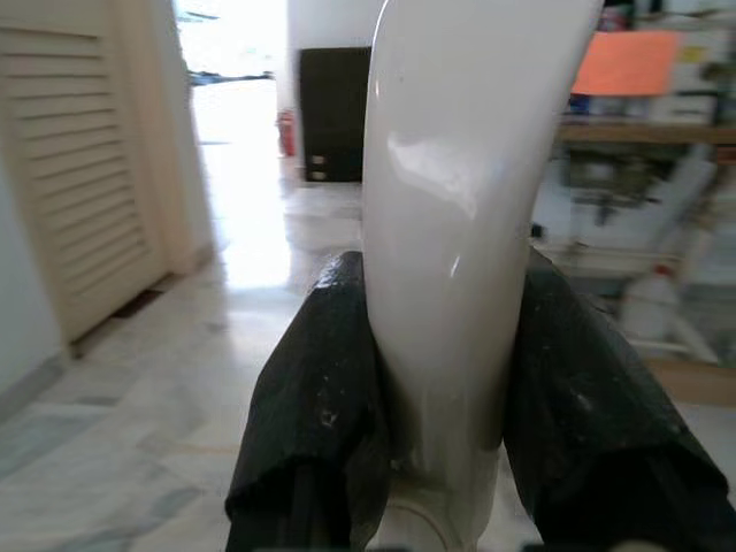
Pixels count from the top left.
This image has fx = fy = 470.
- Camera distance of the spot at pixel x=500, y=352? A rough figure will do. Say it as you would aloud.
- six centimetres
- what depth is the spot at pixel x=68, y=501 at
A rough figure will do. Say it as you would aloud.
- ninety centimetres
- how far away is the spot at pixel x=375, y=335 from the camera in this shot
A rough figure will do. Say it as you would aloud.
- six centimetres
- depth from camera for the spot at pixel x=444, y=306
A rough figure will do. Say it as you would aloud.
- six centimetres
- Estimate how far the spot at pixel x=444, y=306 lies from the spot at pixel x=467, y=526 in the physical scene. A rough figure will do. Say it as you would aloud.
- four centimetres
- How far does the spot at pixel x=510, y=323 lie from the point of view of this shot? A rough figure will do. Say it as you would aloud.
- six centimetres
